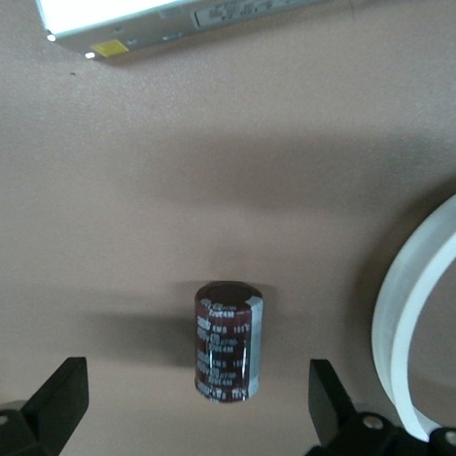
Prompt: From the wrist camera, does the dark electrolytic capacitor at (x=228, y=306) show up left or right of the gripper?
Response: right

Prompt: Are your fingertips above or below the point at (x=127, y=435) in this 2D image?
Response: above

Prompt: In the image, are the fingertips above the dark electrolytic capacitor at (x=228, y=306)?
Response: no

